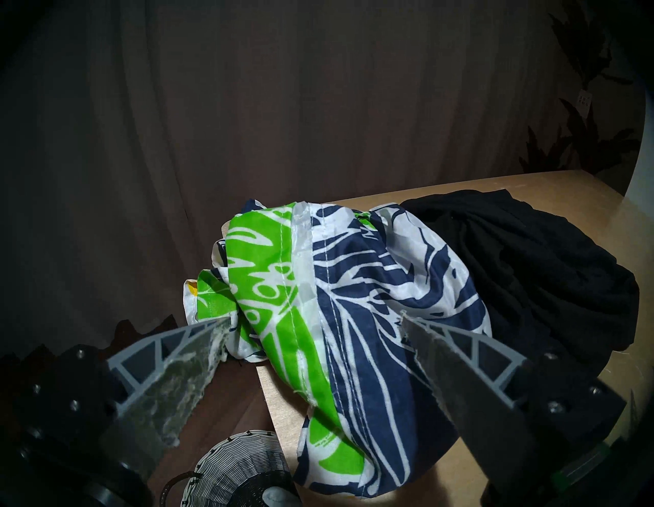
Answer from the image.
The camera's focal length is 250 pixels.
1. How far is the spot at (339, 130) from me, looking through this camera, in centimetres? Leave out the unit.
86.1
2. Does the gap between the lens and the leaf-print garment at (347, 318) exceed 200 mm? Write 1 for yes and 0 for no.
0
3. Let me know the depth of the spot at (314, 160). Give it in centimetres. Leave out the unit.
88.7
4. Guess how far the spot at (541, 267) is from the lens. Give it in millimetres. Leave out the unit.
168
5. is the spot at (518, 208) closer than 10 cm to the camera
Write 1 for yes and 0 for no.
0
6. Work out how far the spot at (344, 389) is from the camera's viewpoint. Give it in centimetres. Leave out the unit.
10.0
